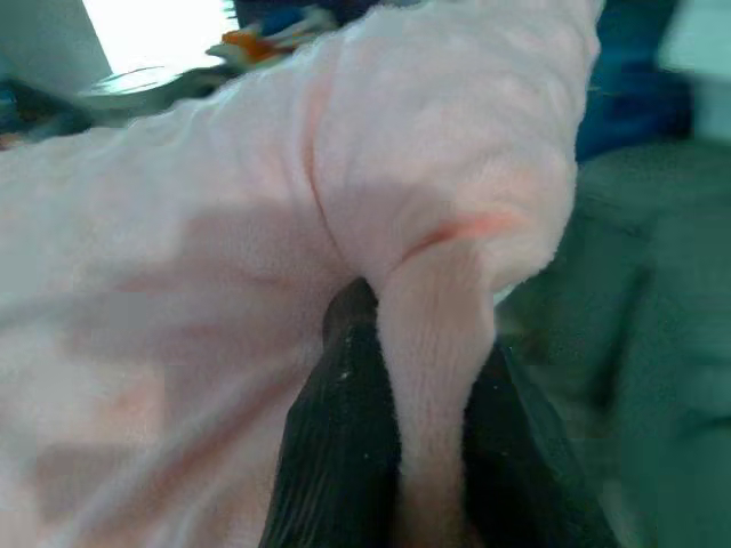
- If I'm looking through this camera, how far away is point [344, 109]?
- 4.1in
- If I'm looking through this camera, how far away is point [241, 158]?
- 4.5in
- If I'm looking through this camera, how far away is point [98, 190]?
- 4.9in
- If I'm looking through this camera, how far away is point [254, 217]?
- 4.3in
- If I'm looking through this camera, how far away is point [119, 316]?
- 4.3in
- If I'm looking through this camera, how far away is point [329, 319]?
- 3.5in
